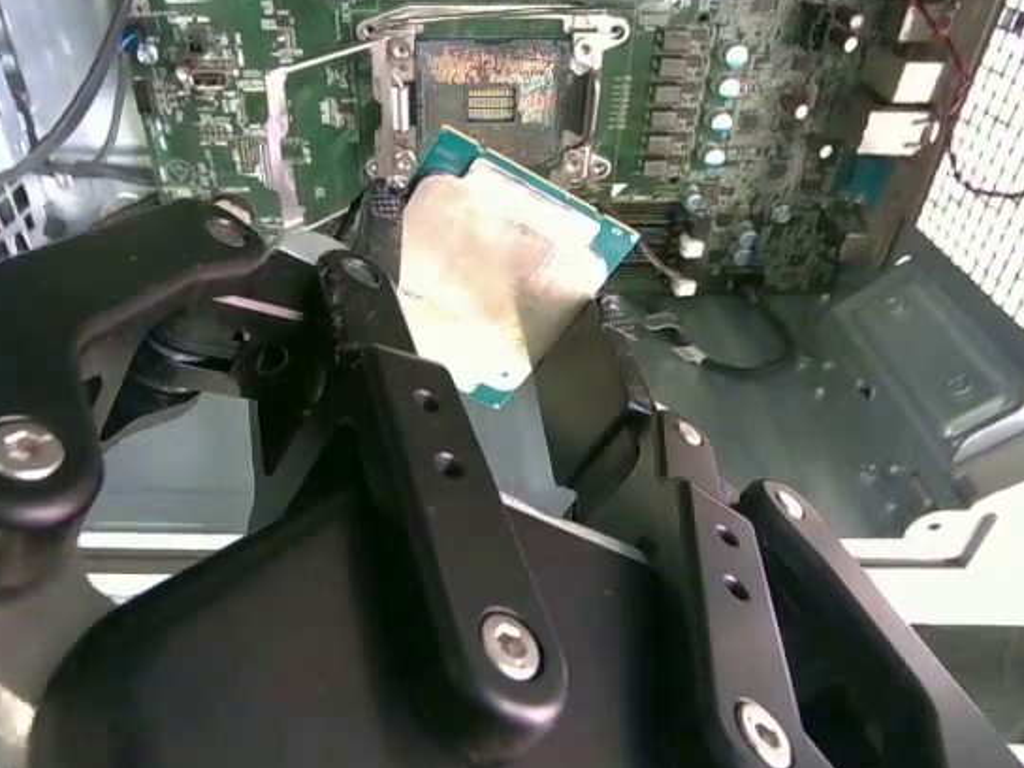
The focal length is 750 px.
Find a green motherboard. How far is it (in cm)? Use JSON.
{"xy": [657, 42], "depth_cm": 28.2}
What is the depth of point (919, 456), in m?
0.24
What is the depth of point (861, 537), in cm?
23.3
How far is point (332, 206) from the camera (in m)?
0.33
